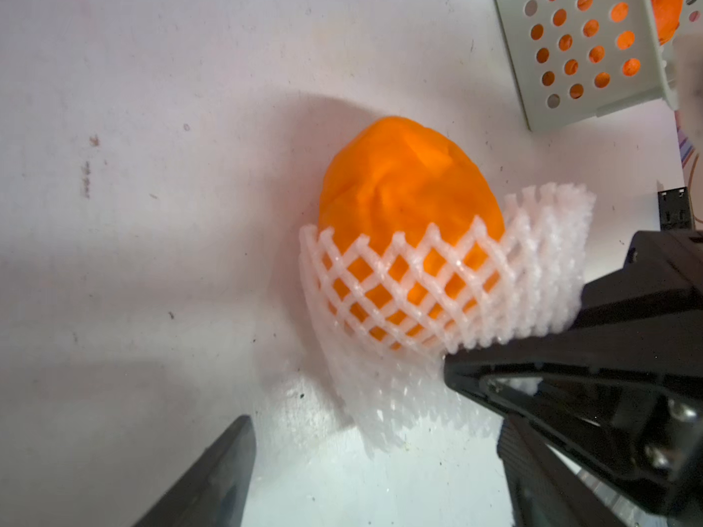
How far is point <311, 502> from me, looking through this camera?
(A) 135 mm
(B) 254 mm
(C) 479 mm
A
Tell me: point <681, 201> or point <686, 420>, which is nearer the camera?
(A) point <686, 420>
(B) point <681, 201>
A
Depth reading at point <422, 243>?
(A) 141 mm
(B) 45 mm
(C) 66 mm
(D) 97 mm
D
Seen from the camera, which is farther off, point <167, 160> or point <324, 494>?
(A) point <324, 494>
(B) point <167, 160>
A
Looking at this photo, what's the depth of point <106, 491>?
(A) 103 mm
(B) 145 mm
A
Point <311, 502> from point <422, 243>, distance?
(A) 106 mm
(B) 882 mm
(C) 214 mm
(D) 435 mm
A
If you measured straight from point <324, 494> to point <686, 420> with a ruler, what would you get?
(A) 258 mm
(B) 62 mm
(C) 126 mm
C
